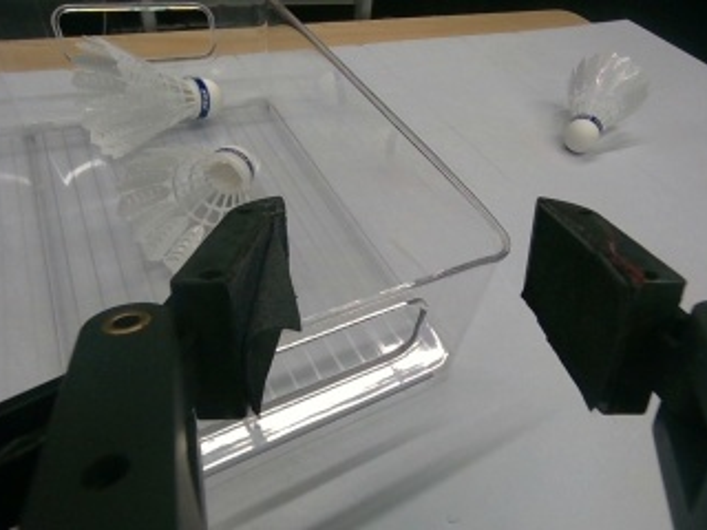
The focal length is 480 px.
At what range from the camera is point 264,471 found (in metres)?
0.178

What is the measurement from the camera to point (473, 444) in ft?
0.633

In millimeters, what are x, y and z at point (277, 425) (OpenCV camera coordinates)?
(-28, 59, 177)

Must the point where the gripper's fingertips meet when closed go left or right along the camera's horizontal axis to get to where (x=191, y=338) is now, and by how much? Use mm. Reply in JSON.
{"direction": "left", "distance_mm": 39}

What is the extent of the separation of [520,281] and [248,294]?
206 millimetres

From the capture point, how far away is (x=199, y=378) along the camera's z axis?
0.270ft

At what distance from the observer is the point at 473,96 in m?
0.413

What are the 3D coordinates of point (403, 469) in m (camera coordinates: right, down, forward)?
(0.019, 0.079, 0.184)

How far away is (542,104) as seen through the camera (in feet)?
1.373

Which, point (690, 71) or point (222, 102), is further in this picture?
point (690, 71)

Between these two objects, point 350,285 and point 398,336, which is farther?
point 350,285

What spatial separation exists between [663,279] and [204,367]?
7.7 cm

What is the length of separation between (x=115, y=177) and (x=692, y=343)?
29.2cm

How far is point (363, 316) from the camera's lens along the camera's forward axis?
0.145m

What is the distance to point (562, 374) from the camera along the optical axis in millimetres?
222

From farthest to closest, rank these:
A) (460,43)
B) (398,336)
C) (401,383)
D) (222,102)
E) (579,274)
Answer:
(460,43)
(222,102)
(401,383)
(398,336)
(579,274)

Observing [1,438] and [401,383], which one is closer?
[1,438]

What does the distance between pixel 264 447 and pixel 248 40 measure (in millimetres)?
274

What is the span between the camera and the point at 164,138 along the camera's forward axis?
1.038ft

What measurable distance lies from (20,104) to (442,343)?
31.2 cm

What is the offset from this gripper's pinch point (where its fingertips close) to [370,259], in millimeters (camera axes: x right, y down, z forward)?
(-3, 2, 153)

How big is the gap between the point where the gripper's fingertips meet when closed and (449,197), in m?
0.093

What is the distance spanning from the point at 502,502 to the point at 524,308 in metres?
0.103

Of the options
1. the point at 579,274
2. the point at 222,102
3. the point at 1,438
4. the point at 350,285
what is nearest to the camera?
the point at 1,438

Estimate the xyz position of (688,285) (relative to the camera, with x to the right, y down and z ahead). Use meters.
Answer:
(0.203, 0.013, 0.276)

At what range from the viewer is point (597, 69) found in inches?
14.40

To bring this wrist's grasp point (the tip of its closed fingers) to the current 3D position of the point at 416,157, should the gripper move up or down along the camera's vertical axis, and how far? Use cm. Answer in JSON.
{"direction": "up", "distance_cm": 4.2}
